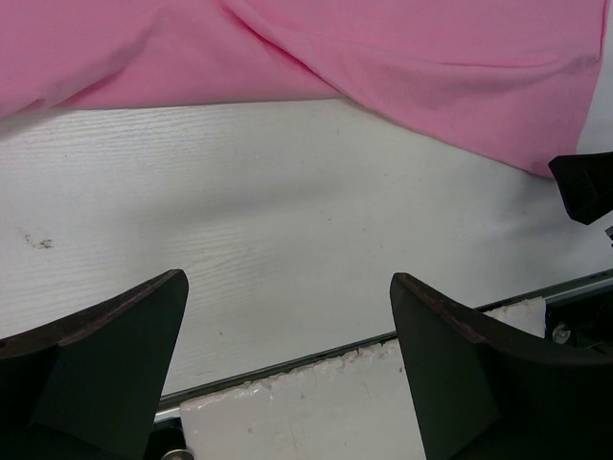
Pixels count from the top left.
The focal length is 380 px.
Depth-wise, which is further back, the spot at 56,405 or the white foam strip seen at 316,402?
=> the white foam strip seen at 316,402
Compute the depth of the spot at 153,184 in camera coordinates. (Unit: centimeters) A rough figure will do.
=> about 27 centimeters
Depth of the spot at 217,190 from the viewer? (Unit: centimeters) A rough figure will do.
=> about 29 centimeters
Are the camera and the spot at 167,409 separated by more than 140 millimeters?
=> yes
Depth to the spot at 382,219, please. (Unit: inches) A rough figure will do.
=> about 13 inches
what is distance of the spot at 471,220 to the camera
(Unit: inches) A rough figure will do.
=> about 15 inches
